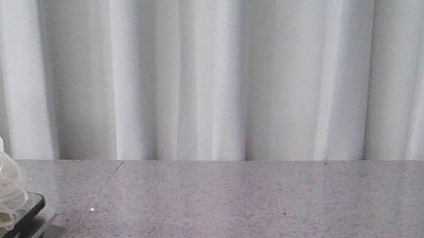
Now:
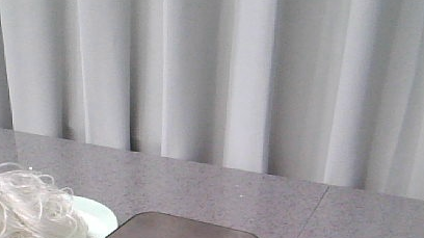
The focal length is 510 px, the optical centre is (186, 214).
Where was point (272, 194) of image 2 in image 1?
[66, 175]
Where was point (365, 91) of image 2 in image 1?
[139, 66]
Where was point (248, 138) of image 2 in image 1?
[35, 128]
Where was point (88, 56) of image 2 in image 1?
out of view
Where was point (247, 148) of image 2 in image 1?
[36, 138]
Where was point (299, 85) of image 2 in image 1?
[77, 68]
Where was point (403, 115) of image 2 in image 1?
[178, 86]
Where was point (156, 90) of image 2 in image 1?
out of view
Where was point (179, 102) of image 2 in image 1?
out of view
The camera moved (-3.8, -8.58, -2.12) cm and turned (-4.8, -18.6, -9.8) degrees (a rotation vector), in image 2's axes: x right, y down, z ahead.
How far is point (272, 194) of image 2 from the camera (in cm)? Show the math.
Match in image 1: (66, 175)
Lens distortion: small
With the camera's turn undone = (66, 175) rotated by (4.8, 18.6, 9.8) degrees = (245, 127)
Parallax in y = 127 - 194 = -67 px
Pixels from centre = 127 - 214 = -87 px
Depth = (focal length * move down - pixels from centre * move ahead) / parallax = (510 * (-8.58) - (-87) * (-2.12)) / (-67) = (-4375.8 - 184.44) / (-67) = -4560.24 / (-67) = 68.1 cm
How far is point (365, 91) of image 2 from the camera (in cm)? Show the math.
Match in image 1: (139, 66)
Lens distortion: small
With the camera's turn undone = (139, 66) rotated by (4.8, 18.6, 9.8) degrees = (339, 21)
Parallax in y = 21 - 91 = -70 px
Pixels from centre = 21 - 214 = -193 px
Depth = (focal length * move down - pixels from centre * move ahead) / parallax = (510 * (-8.58) - (-193) * (-2.12)) / (-70) = (-4375.8 - 409.16) / (-70) = -4784.96 / (-70) = 68.4 cm
